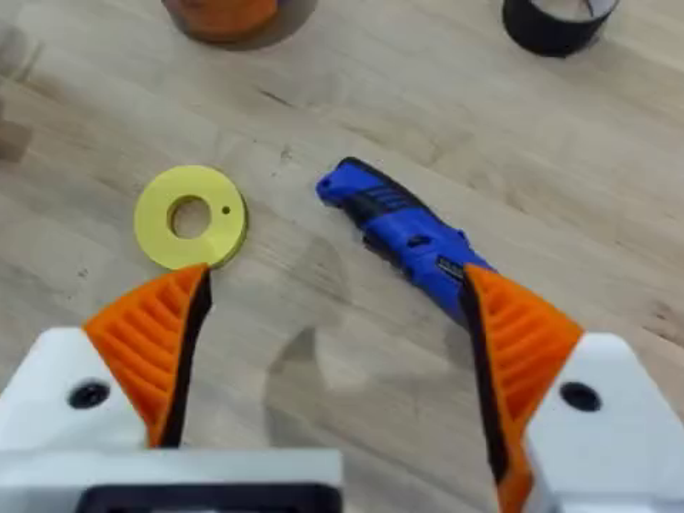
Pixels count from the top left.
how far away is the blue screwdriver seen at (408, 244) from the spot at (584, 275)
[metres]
0.157 metres

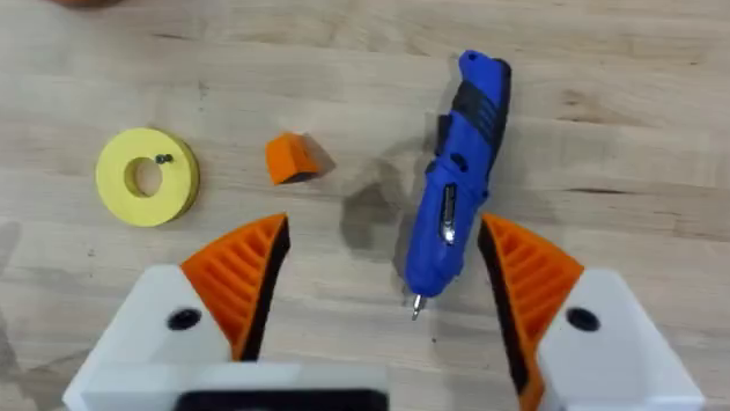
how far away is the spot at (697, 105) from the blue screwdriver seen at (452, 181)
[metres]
0.227 metres

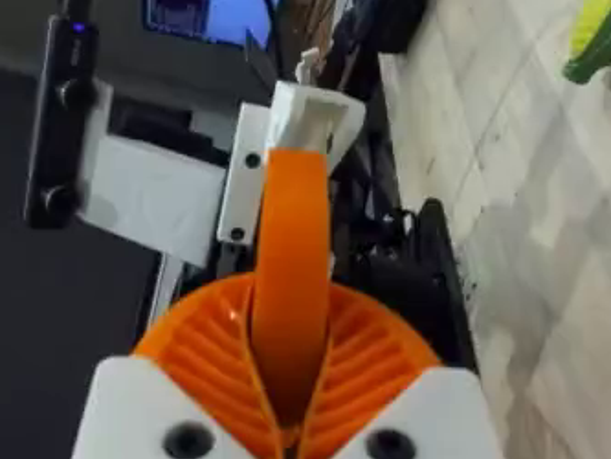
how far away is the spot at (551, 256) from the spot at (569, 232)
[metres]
0.020 metres

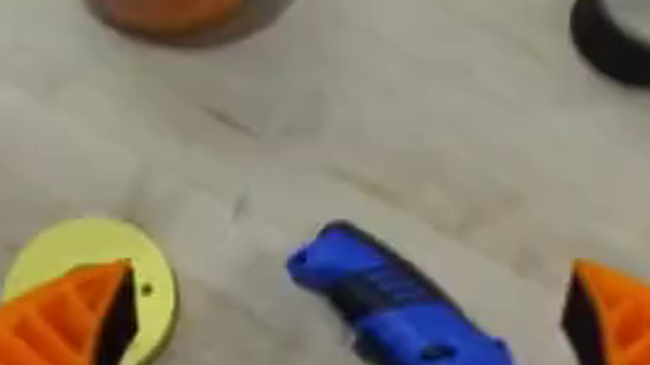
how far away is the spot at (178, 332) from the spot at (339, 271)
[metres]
0.095 metres

